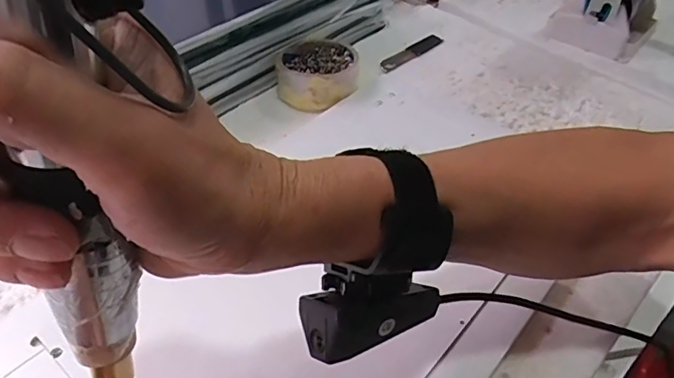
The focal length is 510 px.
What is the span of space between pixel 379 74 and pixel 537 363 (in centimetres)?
35.5

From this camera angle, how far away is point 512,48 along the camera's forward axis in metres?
0.637

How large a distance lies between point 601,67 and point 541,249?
1.462 ft

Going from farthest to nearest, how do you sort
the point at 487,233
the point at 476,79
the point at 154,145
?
the point at 476,79 > the point at 487,233 > the point at 154,145

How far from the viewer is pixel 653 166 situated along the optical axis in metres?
0.264

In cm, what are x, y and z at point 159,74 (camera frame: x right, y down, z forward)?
(-5.4, -3.5, 15.8)

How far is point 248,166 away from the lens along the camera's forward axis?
0.180 m

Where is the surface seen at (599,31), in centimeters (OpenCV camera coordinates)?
(31.3, -18.9, 61.4)

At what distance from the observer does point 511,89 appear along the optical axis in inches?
22.38

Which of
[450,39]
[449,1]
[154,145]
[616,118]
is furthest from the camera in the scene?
[449,1]

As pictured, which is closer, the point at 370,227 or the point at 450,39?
the point at 370,227

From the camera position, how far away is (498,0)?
2.418ft

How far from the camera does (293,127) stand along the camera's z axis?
509mm

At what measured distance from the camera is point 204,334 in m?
0.326

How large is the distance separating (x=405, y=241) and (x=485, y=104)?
1.206 feet

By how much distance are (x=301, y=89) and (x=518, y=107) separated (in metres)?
0.229

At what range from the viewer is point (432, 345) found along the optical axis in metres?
0.322

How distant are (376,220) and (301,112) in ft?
1.087

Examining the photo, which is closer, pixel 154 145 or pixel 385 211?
pixel 154 145

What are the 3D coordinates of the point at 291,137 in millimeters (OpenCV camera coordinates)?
(-45, -50, 501)

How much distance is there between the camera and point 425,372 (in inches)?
12.27

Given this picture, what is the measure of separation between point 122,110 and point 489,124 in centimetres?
43.1

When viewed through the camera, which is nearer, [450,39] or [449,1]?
[450,39]
